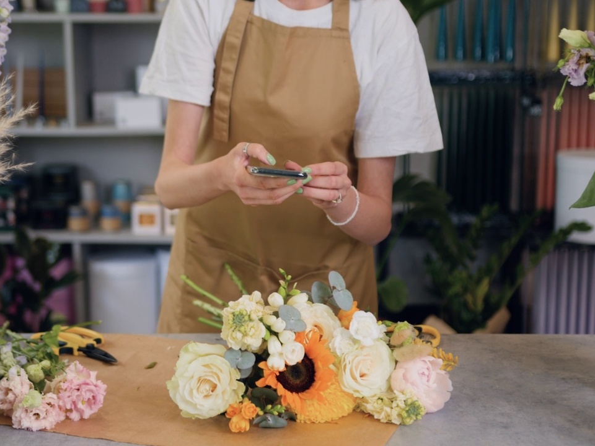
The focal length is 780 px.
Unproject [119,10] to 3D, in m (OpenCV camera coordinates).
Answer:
(-0.70, -0.84, 3.07)

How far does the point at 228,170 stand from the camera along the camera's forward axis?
4.32 ft

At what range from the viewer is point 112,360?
120 cm

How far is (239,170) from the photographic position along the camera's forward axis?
4.17 ft

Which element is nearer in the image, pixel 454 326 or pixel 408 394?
pixel 408 394

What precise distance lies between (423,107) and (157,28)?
81.2 inches

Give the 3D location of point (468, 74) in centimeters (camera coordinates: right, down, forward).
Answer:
(65, -57, 299)

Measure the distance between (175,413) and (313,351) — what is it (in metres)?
0.22

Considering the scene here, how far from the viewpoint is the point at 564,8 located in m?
3.02

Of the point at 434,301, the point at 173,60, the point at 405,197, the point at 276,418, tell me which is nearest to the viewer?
the point at 276,418

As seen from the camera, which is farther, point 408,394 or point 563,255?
point 563,255

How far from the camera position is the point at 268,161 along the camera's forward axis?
1.16 meters

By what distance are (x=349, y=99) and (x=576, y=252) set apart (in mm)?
1841

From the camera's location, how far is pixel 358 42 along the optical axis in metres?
1.56

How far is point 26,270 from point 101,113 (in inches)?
29.5

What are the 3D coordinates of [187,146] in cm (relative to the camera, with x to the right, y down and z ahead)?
(-22, -15, 157)

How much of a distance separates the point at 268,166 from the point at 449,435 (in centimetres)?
71

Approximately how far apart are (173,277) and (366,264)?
435 millimetres

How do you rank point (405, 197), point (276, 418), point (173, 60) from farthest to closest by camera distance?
point (405, 197)
point (173, 60)
point (276, 418)

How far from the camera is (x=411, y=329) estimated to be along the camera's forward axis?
0.99 metres

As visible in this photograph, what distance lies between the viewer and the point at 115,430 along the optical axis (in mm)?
977

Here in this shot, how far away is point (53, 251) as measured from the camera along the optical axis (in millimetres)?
3036
